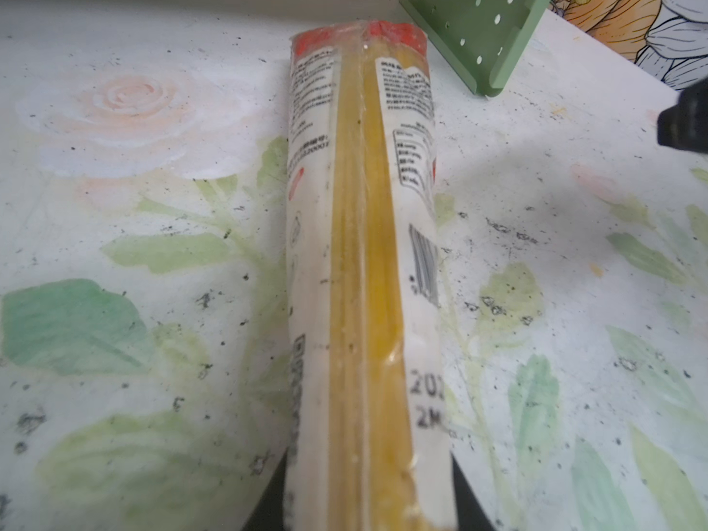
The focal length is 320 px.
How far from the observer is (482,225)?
18.3 centimetres

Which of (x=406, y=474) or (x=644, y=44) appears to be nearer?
(x=406, y=474)

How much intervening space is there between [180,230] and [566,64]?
1.418 ft

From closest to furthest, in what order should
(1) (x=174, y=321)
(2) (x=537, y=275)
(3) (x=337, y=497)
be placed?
1. (3) (x=337, y=497)
2. (1) (x=174, y=321)
3. (2) (x=537, y=275)

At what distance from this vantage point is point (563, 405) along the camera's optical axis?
0.445 ft

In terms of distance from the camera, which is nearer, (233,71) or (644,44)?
(233,71)

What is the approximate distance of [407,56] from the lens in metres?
0.153

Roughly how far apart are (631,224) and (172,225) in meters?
0.278

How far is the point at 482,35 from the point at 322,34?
0.163m

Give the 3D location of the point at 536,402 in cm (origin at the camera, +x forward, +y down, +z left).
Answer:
(13.4, 5.2, -7.6)

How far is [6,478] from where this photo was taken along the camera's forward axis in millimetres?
95

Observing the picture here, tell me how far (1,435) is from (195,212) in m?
0.089

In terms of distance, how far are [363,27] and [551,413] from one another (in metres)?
0.192

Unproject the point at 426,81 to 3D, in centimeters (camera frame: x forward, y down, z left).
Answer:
(15.3, -8.4, -3.5)

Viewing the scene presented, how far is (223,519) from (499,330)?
0.122 meters

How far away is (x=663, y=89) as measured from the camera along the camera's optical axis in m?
0.376

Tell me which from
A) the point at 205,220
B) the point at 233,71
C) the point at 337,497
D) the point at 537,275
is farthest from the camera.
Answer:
the point at 233,71

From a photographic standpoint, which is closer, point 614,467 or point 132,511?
point 132,511

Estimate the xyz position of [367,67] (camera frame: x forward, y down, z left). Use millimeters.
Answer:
(141, -83, -6)

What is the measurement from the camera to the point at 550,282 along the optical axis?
170 millimetres

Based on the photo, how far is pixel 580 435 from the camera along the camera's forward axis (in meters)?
0.130

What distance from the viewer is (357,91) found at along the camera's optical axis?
5.15 inches

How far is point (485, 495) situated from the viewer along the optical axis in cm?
11.4
